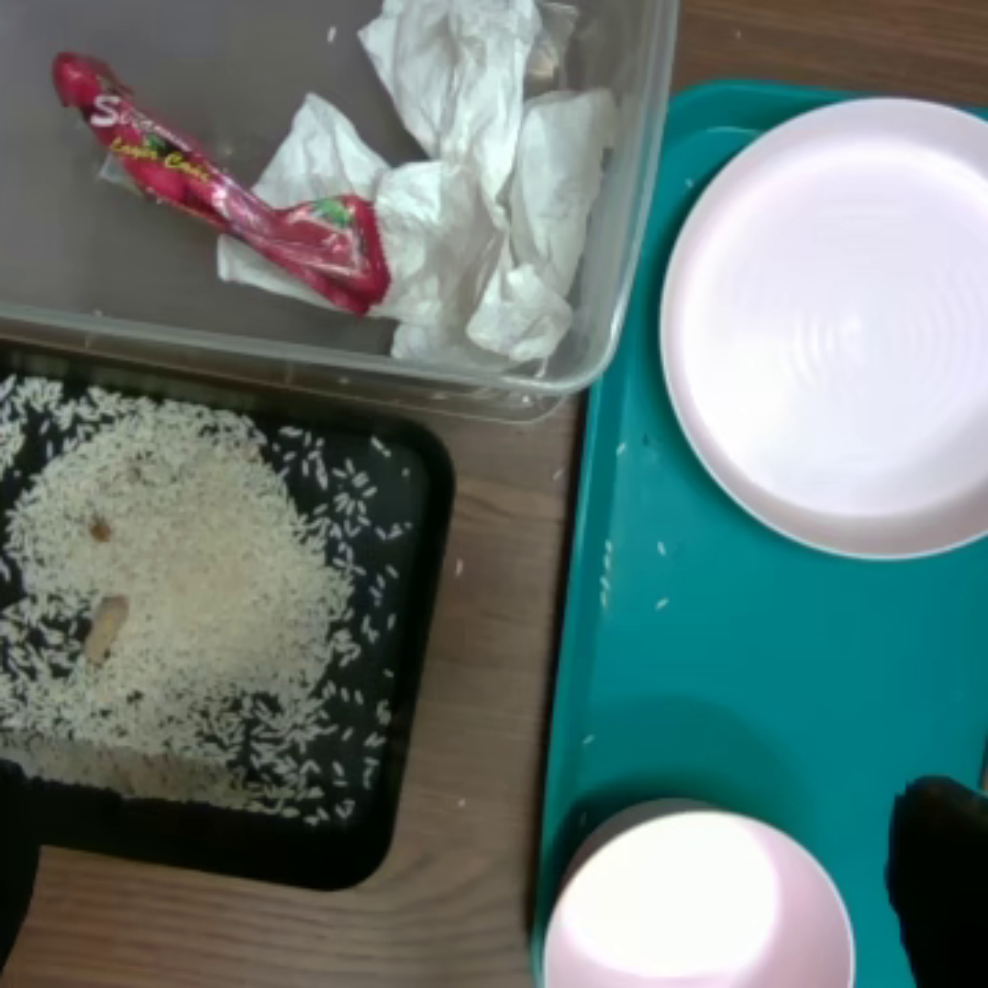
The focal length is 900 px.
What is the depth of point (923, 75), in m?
0.384
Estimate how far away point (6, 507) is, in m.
0.374
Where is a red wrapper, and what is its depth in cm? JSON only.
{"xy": [315, 235], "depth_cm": 34.3}
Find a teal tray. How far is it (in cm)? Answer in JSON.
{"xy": [774, 697], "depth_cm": 38.5}
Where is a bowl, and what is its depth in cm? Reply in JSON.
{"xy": [700, 904], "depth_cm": 37.5}
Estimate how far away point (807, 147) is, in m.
0.372
